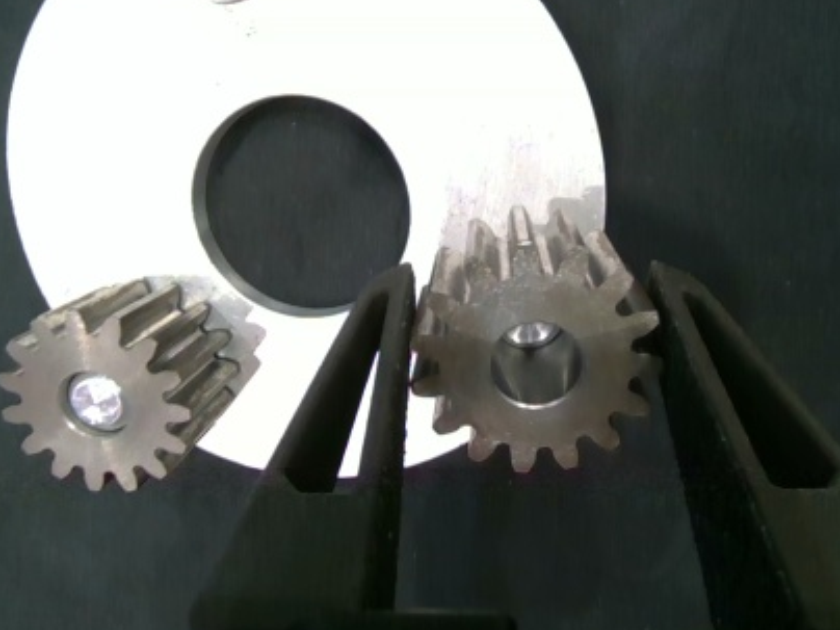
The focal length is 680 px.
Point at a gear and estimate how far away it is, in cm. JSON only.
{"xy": [537, 315], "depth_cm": 10.6}
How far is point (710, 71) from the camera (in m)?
0.146
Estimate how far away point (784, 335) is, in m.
0.163
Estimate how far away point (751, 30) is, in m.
0.143
